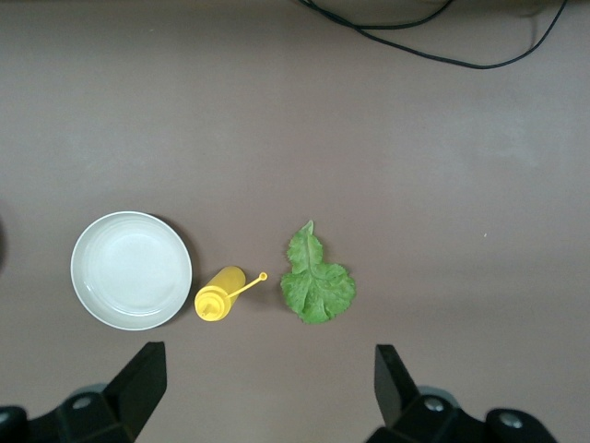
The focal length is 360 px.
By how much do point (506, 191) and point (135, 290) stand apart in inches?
25.42

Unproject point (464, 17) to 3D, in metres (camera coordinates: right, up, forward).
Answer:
(0.268, 0.329, 0.568)

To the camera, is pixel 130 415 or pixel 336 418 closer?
pixel 130 415

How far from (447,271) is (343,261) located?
17.9cm

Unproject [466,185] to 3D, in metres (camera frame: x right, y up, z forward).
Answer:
(0.283, 0.062, 0.593)

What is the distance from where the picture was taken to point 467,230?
1.966 ft

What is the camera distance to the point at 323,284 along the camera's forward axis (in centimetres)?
59.3

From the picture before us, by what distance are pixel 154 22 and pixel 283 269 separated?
1.481 ft

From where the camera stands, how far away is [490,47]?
1.876 feet

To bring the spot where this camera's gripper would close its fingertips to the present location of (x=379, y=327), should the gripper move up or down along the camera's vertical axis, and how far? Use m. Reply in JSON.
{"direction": "down", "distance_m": 0.120}

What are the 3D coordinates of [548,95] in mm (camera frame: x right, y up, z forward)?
(413, 209, 579)

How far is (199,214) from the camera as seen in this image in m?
0.596

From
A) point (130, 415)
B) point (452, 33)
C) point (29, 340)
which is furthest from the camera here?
point (29, 340)

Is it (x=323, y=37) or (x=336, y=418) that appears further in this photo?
(x=336, y=418)

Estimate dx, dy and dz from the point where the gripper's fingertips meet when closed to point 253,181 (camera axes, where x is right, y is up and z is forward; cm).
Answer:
(-6.2, 12.9, 42.8)

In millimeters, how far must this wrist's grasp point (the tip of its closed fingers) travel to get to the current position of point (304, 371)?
500

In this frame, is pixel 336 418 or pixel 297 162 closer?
pixel 297 162

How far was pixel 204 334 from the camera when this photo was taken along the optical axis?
0.615 m

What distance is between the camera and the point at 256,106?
22.86 inches

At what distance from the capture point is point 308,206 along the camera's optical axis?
0.596m

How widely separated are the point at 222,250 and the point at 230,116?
8.72 inches

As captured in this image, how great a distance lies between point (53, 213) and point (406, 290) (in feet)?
2.004

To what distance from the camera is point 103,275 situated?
1.963 feet

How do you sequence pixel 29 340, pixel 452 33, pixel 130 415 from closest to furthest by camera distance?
1. pixel 130 415
2. pixel 452 33
3. pixel 29 340

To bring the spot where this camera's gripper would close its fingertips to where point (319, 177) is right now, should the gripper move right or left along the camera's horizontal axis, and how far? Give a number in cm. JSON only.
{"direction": "right", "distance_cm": 4.8}

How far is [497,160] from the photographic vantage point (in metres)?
0.589

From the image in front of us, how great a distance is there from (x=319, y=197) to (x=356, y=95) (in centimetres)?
17.5
